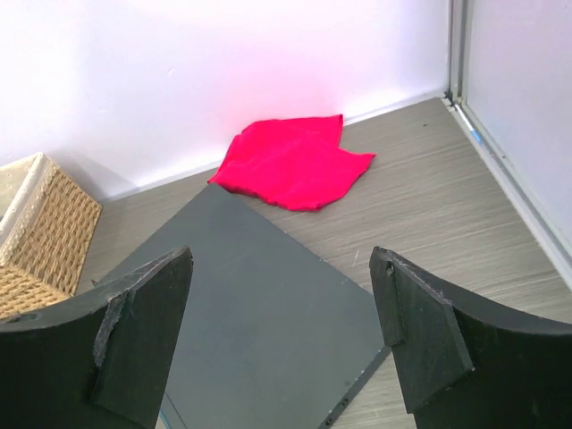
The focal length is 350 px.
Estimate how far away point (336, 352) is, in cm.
41.0
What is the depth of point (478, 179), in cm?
54.1
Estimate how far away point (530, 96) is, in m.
0.452
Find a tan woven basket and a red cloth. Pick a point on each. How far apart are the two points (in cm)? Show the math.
Tan woven basket: at (50, 218), depth ≈ 67.5 cm
Red cloth: at (289, 163), depth ≈ 66.4 cm
Gap across the image ≈ 47.6 cm
Depth gap = 67.5 - 66.4 = 1.1 cm
Distance = sqrt(gap across the image^2 + depth gap^2) = sqrt(47.6^2 + 1.1^2) = 47.6 cm
